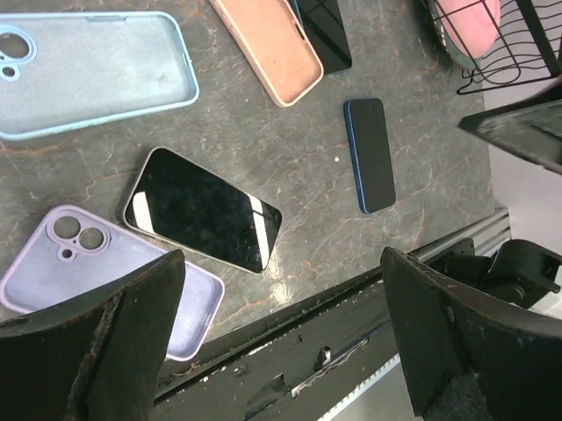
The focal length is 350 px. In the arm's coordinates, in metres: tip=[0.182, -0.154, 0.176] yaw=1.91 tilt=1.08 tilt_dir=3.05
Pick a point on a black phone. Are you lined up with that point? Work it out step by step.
Black phone: at (180, 203)
Going straight down, the gripper lands at: (156, 243)
Gap right in the picture: about 0.017 m
Gap up in the picture: about 0.033 m
Picture right, in the arm's axes = (cos(yaw), sin(yaw)) = (cos(1.91), sin(1.91)) = (-0.333, 0.943)
Picture up, in the arm's axes = (-sin(yaw), cos(yaw)) = (-0.943, -0.333)
Move = gap right * picture right + gap up * picture up = 0.017 * (-0.333, 0.943) + 0.033 * (-0.943, -0.333) = (-0.037, 0.005) m
New position = tip + move = (0.182, -0.154) + (-0.037, 0.005) = (0.145, -0.149) m
Length of the move = sqrt((-0.037)^2 + 0.005^2) = 0.037 m
Lined up (within 0.02 m)? 0.037 >= 0.02, so no
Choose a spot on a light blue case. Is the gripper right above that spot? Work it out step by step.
Light blue case: at (89, 69)
Going straight down, the gripper lands at: (156, 243)
Gap right in the picture: about -0.053 m
Gap up in the picture: about 0.131 m
Picture right, in the arm's axes = (cos(yaw), sin(yaw)) = (cos(1.91), sin(1.91)) = (-0.333, 0.943)
Picture up, in the arm's axes = (-sin(yaw), cos(yaw)) = (-0.943, -0.333)
Move = gap right * picture right + gap up * picture up = -0.053 * (-0.333, 0.943) + 0.131 * (-0.943, -0.333) = (-0.106, -0.094) m
New position = tip + move = (0.182, -0.154) + (-0.106, -0.094) = (0.076, -0.248) m
Length of the move = sqrt((-0.106)^2 + (-0.094)^2) = 0.142 m
Lined up (within 0.02 m)? 0.142 >= 0.02, so no
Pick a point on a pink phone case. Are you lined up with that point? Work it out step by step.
Pink phone case: at (264, 26)
Going straight down, the gripper lands at: (156, 243)
Gap right in the picture: about 0.103 m
Gap up in the picture: about 0.222 m
Picture right, in the arm's axes = (cos(yaw), sin(yaw)) = (cos(1.91), sin(1.91)) = (-0.333, 0.943)
Picture up, in the arm's axes = (-sin(yaw), cos(yaw)) = (-0.943, -0.333)
Move = gap right * picture right + gap up * picture up = 0.103 * (-0.333, 0.943) + 0.222 * (-0.943, -0.333) = (-0.244, 0.023) m
New position = tip + move = (0.182, -0.154) + (-0.244, 0.023) = (-0.062, -0.131) m
Length of the move = sqrt((-0.244)^2 + 0.023^2) = 0.245 m
Lined up (within 0.02 m)? 0.245 >= 0.02, so no
